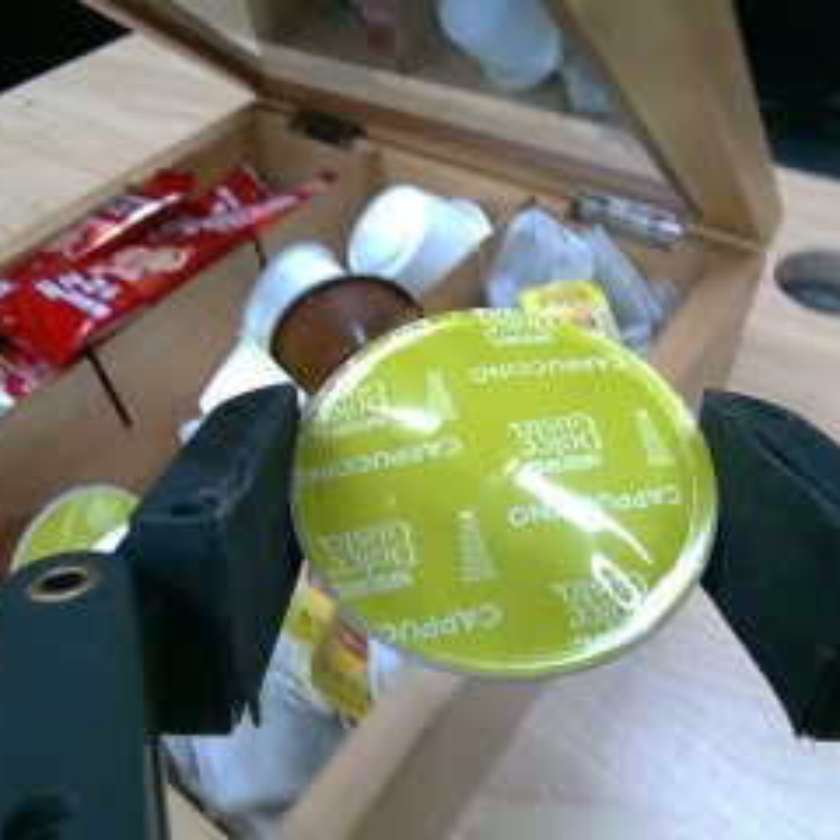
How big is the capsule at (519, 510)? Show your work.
True size ≈ 4.7 cm
Edges: (362, 353), (644, 635)
Apparent size = √((644 − 362)² + (635 − 353)²) = 399 px
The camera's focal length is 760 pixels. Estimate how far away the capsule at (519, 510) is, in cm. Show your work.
Distance = focal length × true size ÷ apparent size = 760 × 4.7 ÷ 399 = 9.0 cm
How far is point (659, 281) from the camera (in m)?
0.25
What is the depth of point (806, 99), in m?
1.68
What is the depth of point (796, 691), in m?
0.08
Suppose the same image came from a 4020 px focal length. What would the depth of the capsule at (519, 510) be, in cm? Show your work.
Distance = focal length × true size ÷ apparent size = 4020 × 4.7 ÷ 399 = 47.4 cm
